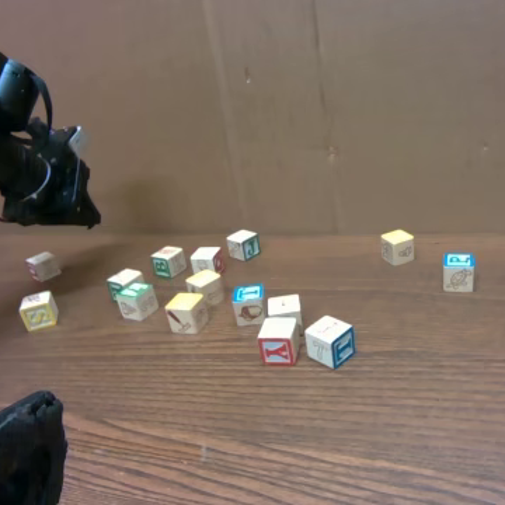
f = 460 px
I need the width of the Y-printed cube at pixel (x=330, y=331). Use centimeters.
4.6 centimeters

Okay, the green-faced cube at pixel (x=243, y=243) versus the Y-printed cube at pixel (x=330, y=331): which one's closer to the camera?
The Y-printed cube

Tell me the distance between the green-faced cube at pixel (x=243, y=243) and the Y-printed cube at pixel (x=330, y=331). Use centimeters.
24.5 centimeters

